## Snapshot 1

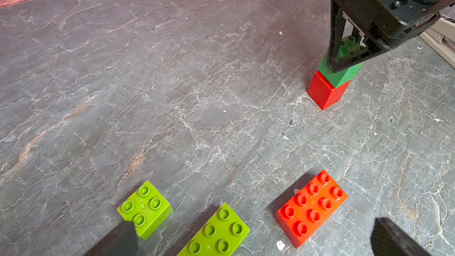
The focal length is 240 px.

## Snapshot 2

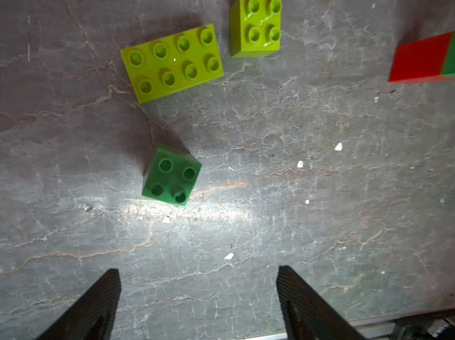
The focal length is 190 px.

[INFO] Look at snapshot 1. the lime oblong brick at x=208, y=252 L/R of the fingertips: left
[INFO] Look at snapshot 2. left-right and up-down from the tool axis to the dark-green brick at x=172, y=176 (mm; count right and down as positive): [-18, -27]
